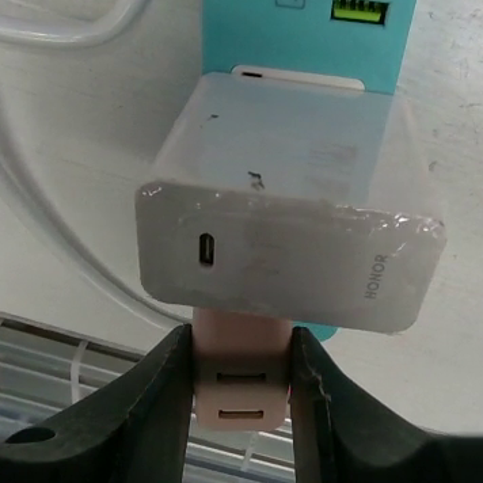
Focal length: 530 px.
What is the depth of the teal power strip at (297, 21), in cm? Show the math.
True size ≈ 4.8 cm
Endpoints: (202, 21), (410, 21)
Size in pixels = 410 − 202 = 208 px
Depth = focal length × true size ÷ size in pixels = 530 × 4.8 ÷ 208 = 12.2 cm
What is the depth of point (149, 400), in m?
0.093
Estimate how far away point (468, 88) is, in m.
0.158
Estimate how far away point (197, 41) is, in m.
0.157
